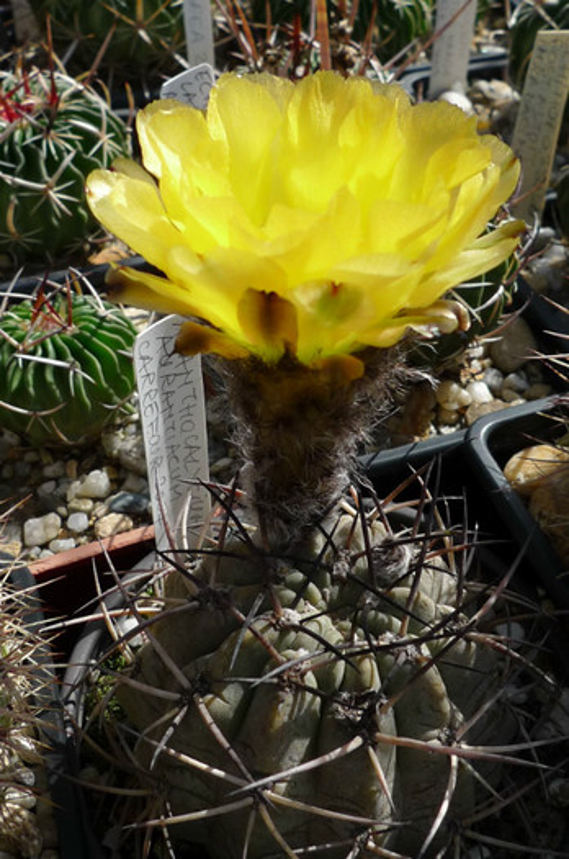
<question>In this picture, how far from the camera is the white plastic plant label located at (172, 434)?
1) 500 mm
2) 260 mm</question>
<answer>2</answer>
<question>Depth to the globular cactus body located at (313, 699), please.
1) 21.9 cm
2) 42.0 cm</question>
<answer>1</answer>
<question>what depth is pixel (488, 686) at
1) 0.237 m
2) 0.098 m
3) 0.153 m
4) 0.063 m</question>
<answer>1</answer>
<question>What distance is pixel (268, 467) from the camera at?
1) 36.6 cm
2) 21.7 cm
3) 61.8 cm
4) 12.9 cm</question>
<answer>2</answer>
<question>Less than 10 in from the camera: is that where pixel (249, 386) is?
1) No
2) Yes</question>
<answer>2</answer>
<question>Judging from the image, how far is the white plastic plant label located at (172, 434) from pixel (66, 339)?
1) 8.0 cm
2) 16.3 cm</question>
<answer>1</answer>
